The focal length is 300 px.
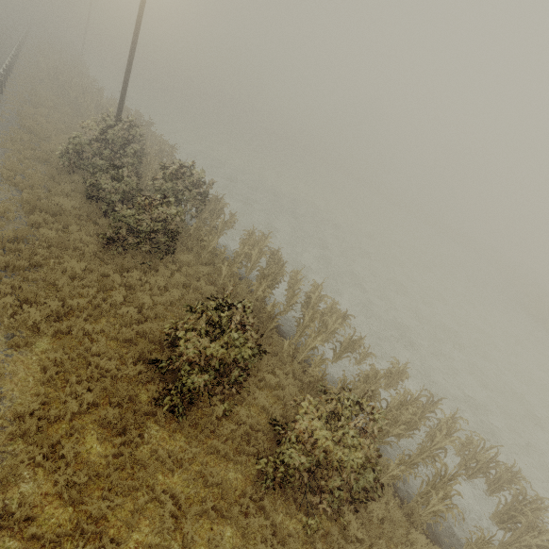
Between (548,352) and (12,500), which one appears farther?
(548,352)

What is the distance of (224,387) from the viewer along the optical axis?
791 cm

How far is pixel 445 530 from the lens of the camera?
8.59 meters

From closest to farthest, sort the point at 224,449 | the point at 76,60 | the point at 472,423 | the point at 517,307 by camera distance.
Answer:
the point at 224,449, the point at 472,423, the point at 517,307, the point at 76,60

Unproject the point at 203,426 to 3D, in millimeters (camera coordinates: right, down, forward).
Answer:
(-1771, 3771, 7439)

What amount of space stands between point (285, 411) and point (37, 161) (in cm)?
1707

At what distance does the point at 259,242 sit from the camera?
47.1 ft

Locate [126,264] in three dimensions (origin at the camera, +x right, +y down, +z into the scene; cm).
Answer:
(-539, -36, 1088)

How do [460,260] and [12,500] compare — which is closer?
[12,500]

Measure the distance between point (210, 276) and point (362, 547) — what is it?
34.1ft

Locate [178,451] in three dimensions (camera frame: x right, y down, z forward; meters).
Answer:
(-2.29, 4.21, 7.14)

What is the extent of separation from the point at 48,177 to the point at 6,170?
184 centimetres

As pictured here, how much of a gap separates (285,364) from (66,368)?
6705 mm

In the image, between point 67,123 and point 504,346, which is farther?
point 504,346

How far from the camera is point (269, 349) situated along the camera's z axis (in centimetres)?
1051

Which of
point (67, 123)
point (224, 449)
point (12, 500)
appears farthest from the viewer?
point (67, 123)

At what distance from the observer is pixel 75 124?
21963mm

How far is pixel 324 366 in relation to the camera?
12151 millimetres

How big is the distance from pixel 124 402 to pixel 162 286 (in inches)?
191

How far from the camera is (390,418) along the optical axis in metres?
9.30
